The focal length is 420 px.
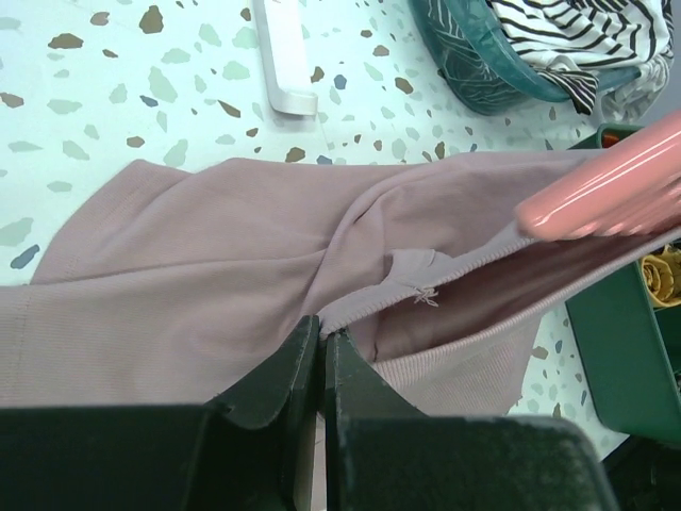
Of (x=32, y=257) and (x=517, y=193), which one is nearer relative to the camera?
(x=32, y=257)

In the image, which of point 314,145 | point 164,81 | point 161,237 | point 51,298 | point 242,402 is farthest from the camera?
point 314,145

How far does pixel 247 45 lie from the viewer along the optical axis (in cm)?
32.1

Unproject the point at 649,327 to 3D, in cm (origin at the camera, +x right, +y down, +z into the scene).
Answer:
(26.3, 6.0, 35.7)

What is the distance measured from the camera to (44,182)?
236mm

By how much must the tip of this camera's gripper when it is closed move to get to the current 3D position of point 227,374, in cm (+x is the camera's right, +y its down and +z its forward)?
(-6.2, 4.2, 9.2)

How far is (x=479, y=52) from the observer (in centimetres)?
34.8

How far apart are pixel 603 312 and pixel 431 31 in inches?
12.70

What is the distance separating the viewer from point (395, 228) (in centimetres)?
31.0

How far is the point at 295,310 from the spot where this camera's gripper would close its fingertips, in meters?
0.121

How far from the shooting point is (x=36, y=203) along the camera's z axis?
23.2 cm

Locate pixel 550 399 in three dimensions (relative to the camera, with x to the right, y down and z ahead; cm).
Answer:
(19.4, 13.4, 39.2)

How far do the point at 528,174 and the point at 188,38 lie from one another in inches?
10.38

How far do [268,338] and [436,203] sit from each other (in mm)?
157

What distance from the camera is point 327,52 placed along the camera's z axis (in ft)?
1.173

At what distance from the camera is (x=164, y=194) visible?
0.254 m

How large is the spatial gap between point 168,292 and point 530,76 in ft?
1.079

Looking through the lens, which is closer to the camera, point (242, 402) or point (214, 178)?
point (242, 402)

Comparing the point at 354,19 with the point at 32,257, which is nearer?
the point at 32,257

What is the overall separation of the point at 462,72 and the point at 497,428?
42.3cm

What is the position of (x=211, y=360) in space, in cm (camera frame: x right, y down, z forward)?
(-7.8, 5.8, 23.7)

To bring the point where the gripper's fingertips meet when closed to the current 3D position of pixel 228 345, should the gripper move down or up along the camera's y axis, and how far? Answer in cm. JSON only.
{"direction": "down", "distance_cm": 2.6}

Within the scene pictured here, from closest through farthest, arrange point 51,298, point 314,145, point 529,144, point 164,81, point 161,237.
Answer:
point 51,298
point 161,237
point 164,81
point 314,145
point 529,144

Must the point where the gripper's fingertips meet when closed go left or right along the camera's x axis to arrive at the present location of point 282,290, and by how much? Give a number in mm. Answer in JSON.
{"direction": "left", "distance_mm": 33}

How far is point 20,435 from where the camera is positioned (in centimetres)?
3.2

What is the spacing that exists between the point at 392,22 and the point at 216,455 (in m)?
0.450

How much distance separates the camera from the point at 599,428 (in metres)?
0.416
